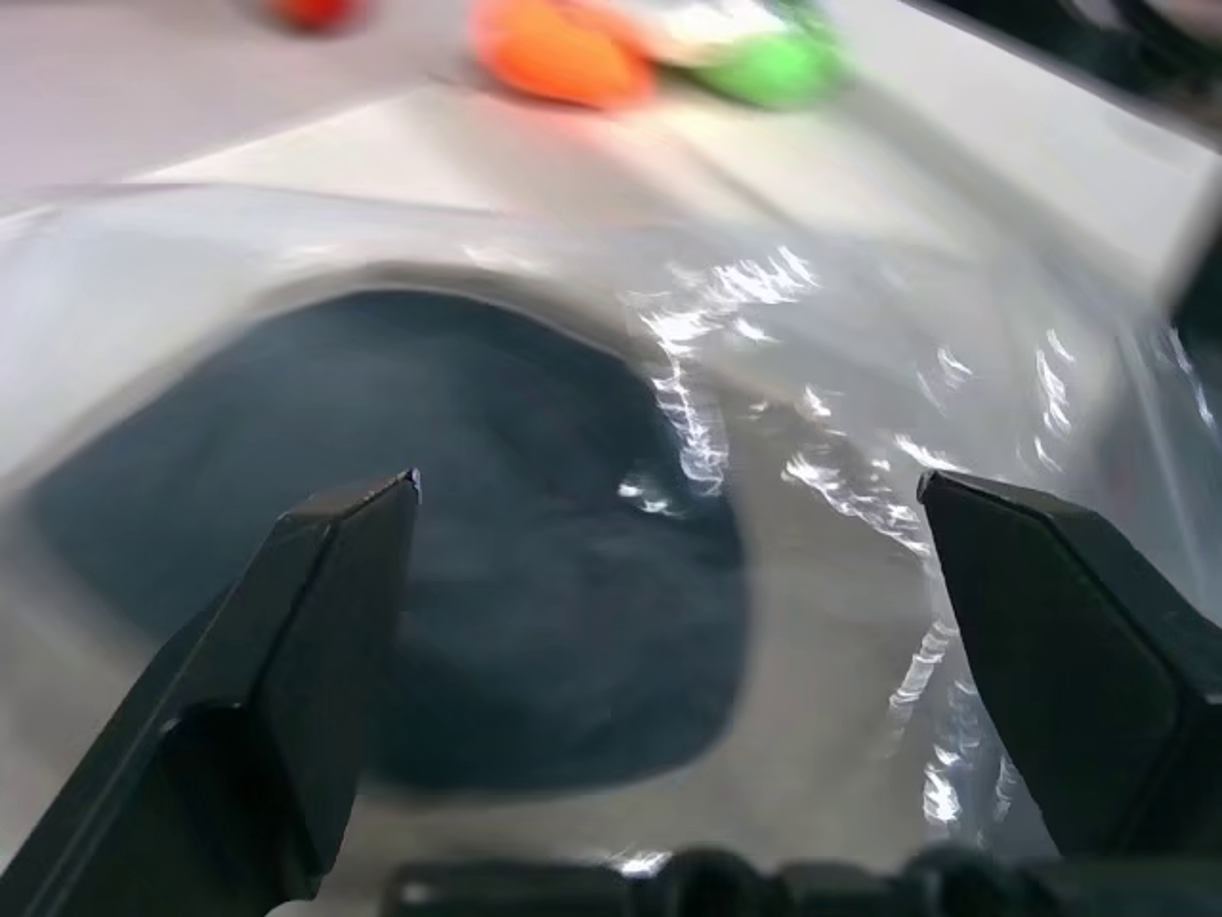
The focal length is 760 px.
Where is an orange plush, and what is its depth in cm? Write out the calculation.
Location: (562, 52)
Opposite edges: (475, 33), (649, 68)
Span in pixels = sqrt((649 - 475)**2 + (68 - 33)**2) = 177 px
Actual span ~ 9.7 cm
Depth = focal length * actual span / span in pixels = 760 * 9.7 / 177 = 41.6 cm
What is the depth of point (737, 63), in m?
0.447
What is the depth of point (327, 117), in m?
0.371
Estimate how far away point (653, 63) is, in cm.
43.6
